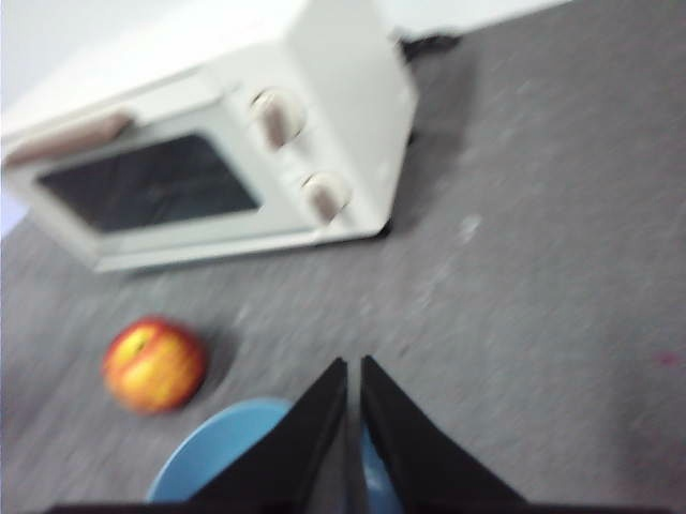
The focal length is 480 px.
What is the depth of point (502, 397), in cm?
29.4
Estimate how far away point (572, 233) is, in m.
0.357
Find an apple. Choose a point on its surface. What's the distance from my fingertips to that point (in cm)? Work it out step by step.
Where the fingertips would meet: pixel (355, 371), depth ≈ 12.3 cm
Apple: pixel (155, 361), depth ≈ 36.2 cm
Ahead = object depth - fingertip depth = 36.2 - 12.3 = 23.9 cm
Right of the fingertips ≈ -14.7 cm
Down from the fingertips ≈ 4.9 cm
Straight-line distance = sqrt(ahead^2 + right^2 + down^2) = sqrt(23.9^2 + (-14.7)^2 + 4.9^2) = 28.5 cm
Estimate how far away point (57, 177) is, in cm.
45.9
